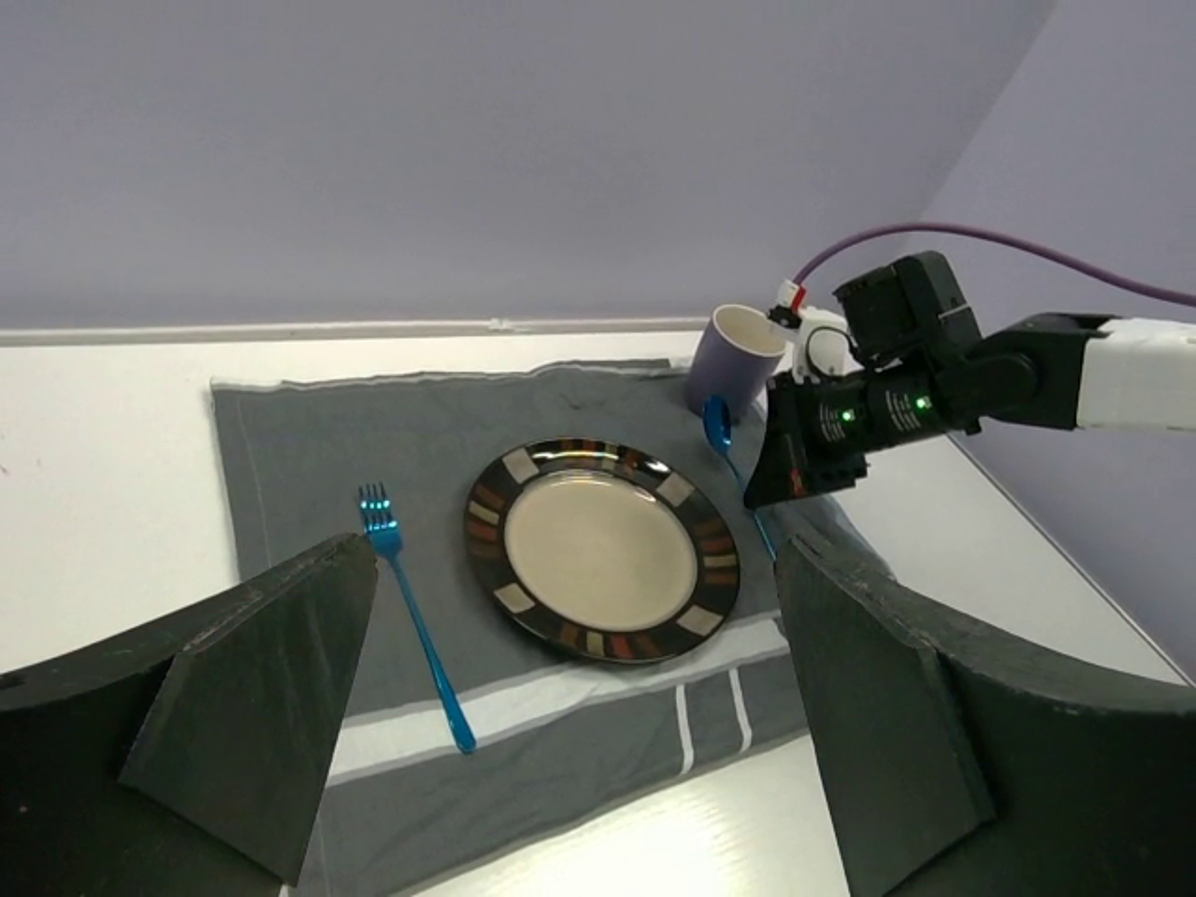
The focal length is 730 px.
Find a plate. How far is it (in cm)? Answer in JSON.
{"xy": [595, 546], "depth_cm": 58.1}
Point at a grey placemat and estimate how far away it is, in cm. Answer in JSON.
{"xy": [574, 737], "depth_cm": 46.8}
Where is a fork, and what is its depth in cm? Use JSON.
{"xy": [380, 522], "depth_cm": 54.0}
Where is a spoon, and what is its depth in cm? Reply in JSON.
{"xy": [716, 415], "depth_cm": 71.8}
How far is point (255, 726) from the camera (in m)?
0.100
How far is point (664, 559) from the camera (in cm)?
59.1
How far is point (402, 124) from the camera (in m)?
0.603
